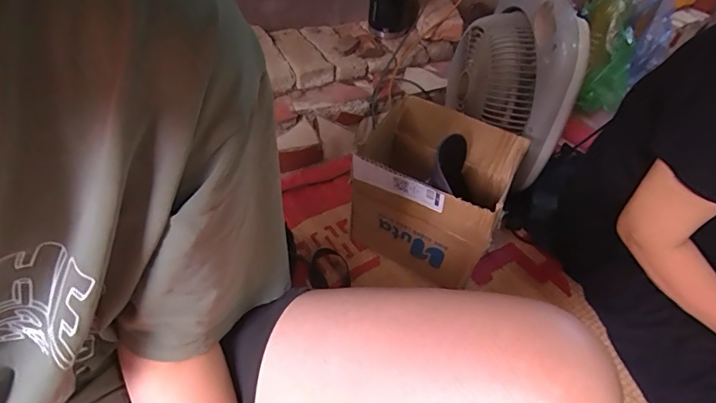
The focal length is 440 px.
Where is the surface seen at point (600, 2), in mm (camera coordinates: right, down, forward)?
(598, -490, 1092)

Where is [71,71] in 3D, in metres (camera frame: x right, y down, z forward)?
(-0.112, -0.051, 0.174)

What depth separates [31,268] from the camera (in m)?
0.222

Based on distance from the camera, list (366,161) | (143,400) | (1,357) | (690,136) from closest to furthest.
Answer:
(1,357)
(143,400)
(366,161)
(690,136)

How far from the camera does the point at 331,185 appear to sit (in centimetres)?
93.2

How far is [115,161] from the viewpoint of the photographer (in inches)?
7.80

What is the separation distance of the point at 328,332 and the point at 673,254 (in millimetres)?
531

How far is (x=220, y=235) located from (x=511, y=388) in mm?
189

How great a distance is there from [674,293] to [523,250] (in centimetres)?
27.0

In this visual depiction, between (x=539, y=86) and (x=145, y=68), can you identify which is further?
(x=539, y=86)

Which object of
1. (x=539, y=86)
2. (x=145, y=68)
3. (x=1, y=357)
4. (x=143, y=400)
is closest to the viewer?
(x=145, y=68)

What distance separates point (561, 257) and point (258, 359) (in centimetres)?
66.8

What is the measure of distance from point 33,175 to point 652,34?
143.1 cm

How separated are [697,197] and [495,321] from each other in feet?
1.423

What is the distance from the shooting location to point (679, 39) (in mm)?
1411

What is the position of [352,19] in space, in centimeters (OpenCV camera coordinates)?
(-1.4, -45.6, 111.0)

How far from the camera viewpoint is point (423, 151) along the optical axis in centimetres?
79.8

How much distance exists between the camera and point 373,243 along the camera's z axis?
797mm

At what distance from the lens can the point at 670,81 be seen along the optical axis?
2.775ft

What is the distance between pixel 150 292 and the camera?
258mm

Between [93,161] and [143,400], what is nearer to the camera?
[93,161]

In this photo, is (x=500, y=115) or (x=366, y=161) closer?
(x=366, y=161)

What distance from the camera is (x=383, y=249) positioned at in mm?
793
